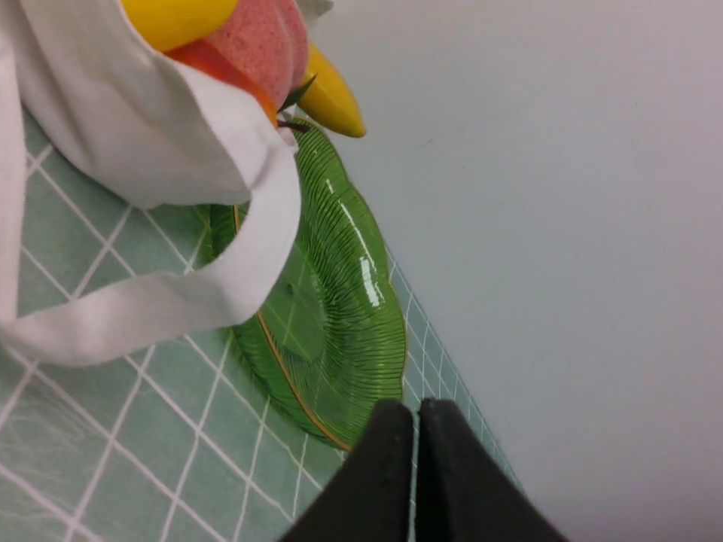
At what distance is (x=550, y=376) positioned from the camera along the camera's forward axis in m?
0.80

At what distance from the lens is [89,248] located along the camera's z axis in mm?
321

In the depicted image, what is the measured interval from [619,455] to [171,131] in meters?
0.77

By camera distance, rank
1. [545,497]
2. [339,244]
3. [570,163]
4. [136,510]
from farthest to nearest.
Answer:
[545,497], [570,163], [339,244], [136,510]

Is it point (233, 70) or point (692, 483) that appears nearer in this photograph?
point (233, 70)

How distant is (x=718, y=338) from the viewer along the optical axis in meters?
0.71

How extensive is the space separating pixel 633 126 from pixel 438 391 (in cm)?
35.0

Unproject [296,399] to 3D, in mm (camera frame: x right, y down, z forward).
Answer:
(-36, 72, 381)

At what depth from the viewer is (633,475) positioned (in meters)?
0.88

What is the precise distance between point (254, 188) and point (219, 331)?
0.638 feet

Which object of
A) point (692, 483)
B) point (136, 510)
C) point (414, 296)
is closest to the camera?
point (136, 510)

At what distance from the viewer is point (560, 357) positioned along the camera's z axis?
780 millimetres

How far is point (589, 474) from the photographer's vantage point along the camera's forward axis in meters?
0.90

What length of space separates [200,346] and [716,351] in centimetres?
59.2

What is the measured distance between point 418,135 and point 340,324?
20.5 centimetres

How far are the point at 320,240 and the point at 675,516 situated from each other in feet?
2.30

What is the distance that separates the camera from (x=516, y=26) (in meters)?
0.56

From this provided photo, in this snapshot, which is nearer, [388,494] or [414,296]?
[388,494]

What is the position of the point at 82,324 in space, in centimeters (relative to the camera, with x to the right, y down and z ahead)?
(-9.2, 1.8, 23.2)

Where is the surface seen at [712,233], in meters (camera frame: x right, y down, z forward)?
(0.337, -0.036, 0.636)

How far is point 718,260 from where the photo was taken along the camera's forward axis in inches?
25.68

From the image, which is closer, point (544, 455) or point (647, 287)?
point (647, 287)

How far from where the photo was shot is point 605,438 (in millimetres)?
852
